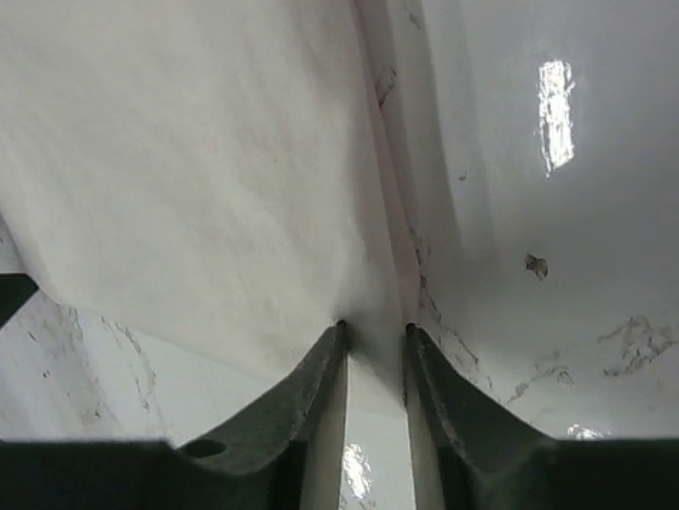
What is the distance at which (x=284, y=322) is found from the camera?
18.1 centimetres

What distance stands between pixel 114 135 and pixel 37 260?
13.4 centimetres

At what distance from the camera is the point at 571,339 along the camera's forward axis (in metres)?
0.13

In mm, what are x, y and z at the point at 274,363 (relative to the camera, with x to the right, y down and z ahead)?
(-23, 39, 200)

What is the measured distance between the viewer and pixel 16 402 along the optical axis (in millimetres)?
575

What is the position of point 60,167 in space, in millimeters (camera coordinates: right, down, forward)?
(-106, -33, 221)

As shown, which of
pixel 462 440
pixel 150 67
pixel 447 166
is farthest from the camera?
pixel 150 67

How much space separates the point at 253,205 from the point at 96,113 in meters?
0.07

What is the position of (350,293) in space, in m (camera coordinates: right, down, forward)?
(0.003, 0.011, 0.154)

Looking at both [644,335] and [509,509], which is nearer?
[509,509]

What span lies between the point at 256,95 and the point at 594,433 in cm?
12.1

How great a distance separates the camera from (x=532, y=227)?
0.12 metres

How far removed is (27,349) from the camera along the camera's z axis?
46.1cm

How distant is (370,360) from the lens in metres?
0.16

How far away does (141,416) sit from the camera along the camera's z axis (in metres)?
0.35

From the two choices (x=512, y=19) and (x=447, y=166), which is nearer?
(x=512, y=19)

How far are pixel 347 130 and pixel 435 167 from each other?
0.02 metres

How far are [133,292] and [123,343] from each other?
9.3cm

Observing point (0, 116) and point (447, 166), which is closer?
point (447, 166)

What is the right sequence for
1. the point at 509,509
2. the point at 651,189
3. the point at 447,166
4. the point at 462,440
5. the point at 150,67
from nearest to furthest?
the point at 509,509
the point at 462,440
the point at 651,189
the point at 447,166
the point at 150,67

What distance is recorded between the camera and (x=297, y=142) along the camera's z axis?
0.14 metres

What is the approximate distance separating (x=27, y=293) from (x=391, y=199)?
0.853ft

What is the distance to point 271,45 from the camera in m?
0.14
